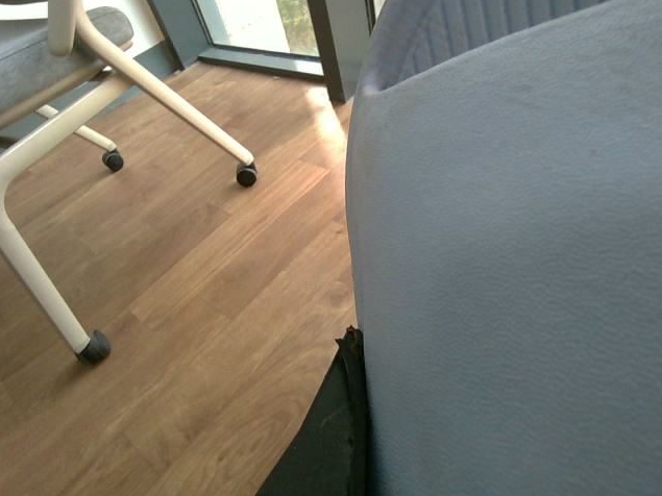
> Camera distance of point (399, 68) (cm)? Roughly is fine.
About 9 cm
> Can you tell me whether point (169, 414) or point (334, 138) is closer to the camera?
Point (169, 414)
> So how far away from us is point (150, 430) in this picture (cm)? Roughly is fine.
About 61 cm
> am i right that point (190, 228) is further from camera than point (16, 47)
Return a boolean.
True
